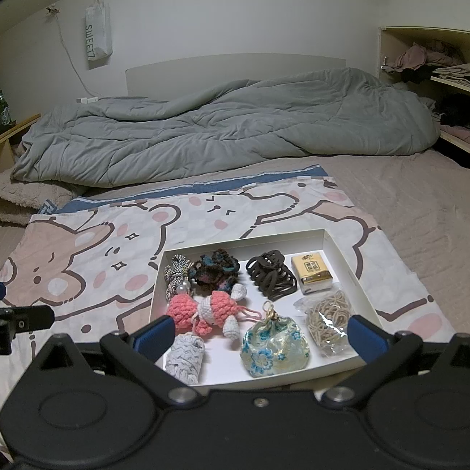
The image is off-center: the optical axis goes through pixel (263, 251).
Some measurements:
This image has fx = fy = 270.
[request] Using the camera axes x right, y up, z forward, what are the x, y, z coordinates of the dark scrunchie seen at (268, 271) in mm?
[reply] 8, -33, 437
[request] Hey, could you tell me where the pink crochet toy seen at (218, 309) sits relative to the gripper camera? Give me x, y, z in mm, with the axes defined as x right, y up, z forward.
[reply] -64, -81, 369
